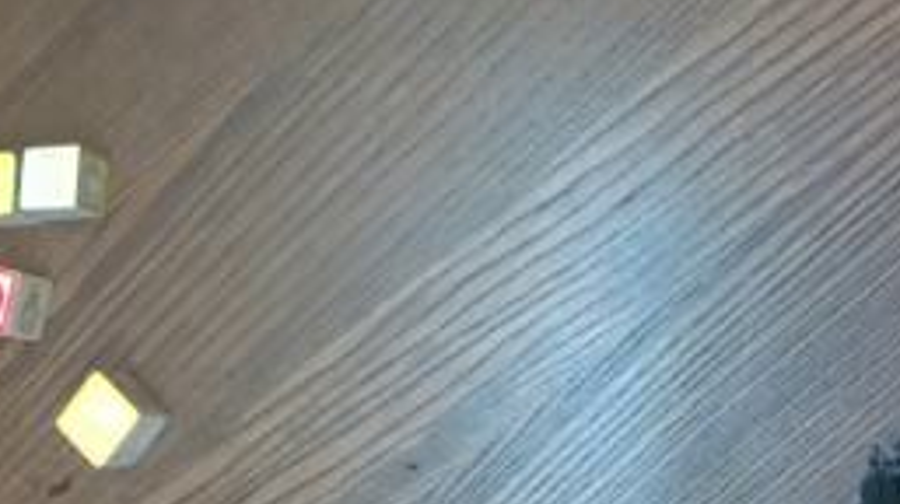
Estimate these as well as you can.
estimated width of the yellow cube at (x=113, y=421) = 38mm
the yellow cube at (x=113, y=421) camera distance = 489mm
